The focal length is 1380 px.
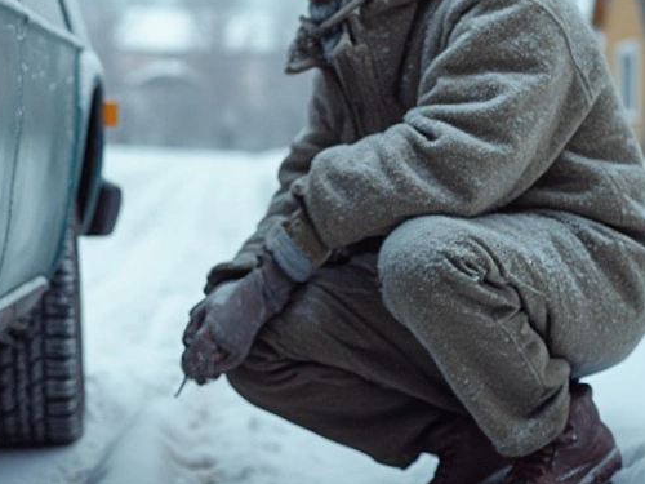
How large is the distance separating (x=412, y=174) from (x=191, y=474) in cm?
124

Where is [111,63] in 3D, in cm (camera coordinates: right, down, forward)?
(-1006, -854, 6524)

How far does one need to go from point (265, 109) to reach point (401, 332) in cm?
6333

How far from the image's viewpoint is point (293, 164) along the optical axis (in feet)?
12.0

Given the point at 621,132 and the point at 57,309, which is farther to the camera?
the point at 57,309

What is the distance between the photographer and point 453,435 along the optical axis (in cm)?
335

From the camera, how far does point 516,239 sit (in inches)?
118

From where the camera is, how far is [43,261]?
3.62 meters

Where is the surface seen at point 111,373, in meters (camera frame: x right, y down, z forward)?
(-0.79, 0.50, 5.13)

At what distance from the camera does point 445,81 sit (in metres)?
3.03

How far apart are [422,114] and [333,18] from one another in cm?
50

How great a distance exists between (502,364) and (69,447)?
1.65 metres

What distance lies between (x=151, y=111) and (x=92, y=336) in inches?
2095

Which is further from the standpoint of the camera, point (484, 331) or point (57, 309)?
point (57, 309)

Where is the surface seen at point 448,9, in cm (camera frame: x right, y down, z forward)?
(28, -52, 317)

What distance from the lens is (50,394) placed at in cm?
392

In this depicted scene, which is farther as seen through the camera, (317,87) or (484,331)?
(317,87)

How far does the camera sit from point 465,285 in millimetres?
2868

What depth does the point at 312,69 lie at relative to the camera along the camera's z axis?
3.65 meters

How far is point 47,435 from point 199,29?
71545mm

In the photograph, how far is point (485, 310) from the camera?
9.50 ft
